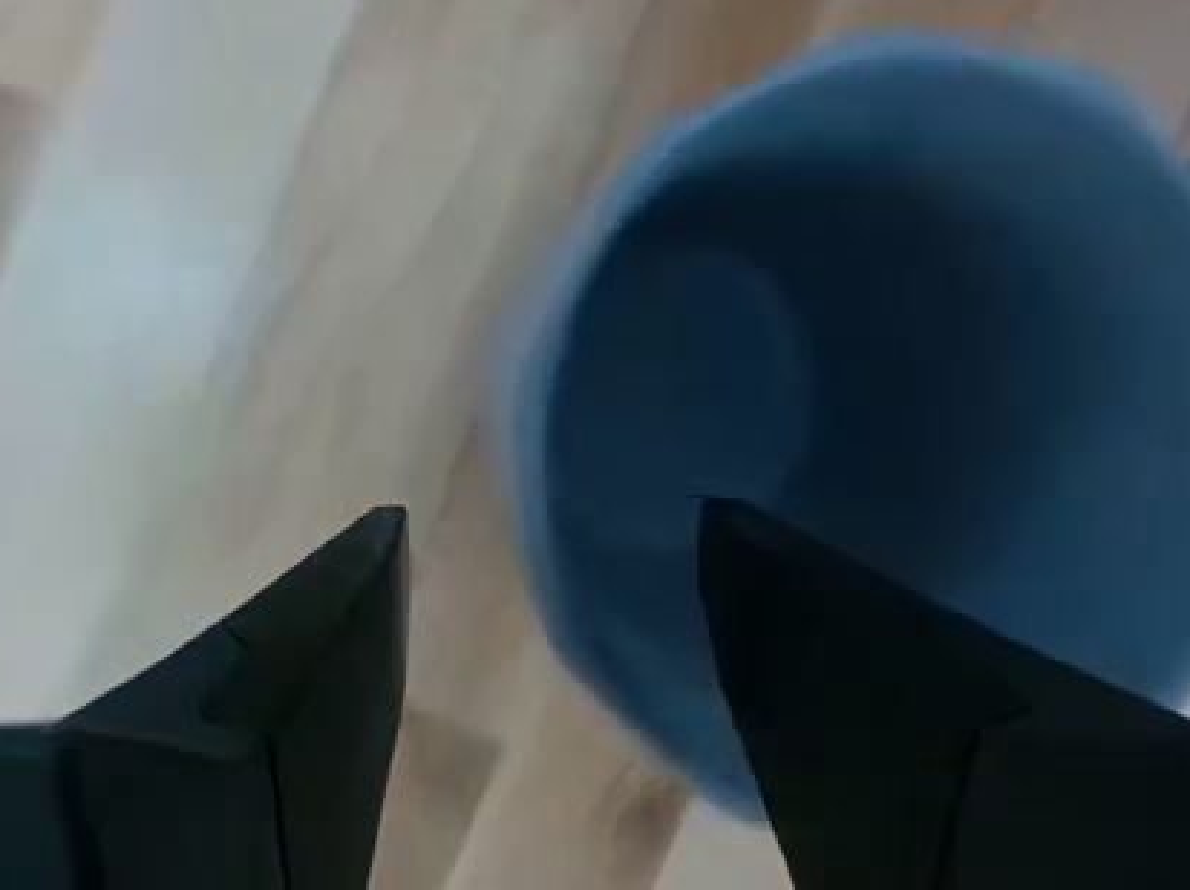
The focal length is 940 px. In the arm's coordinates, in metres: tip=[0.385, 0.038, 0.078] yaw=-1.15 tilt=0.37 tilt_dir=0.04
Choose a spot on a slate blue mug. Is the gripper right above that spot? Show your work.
Slate blue mug: at (894, 324)
Going straight down, the gripper lands at: (459, 473)
Error right in the image ≈ 0.073 m
Error up in the image ≈ 0.029 m
Image right, in the arm's axes = (cos(yaw), sin(yaw)) = (cos(-1.15), sin(-1.15)) = (0.408, -0.913)
Image up, in the arm's axes = (-sin(yaw), cos(yaw)) = (0.913, 0.408)
Move = error right × image right + error up × image up = 0.073 × (0.408, -0.913) + 0.029 × (0.913, 0.408) = (0.056, -0.055) m
Goal = tip + move = (0.385, 0.038) + (0.056, -0.055) = (0.441, -0.017) m
Length of the move = √(0.056² + (-0.055)²) = 0.078 m
Lined up (within 0.02 m)? 0.078 ≥ 0.02, so no
